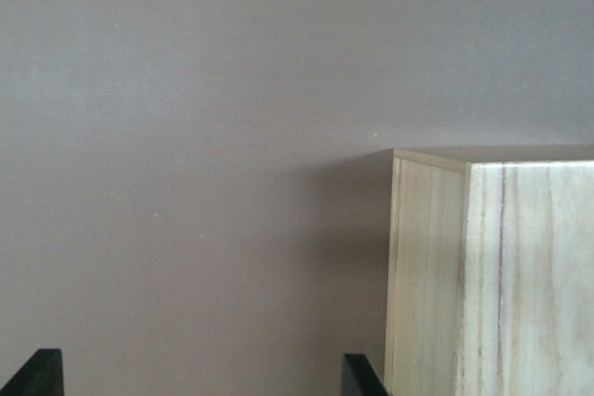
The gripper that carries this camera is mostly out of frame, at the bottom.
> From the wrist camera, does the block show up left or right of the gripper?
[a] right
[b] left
[a] right
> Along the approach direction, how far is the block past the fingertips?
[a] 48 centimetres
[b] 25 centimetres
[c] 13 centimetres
[b] 25 centimetres
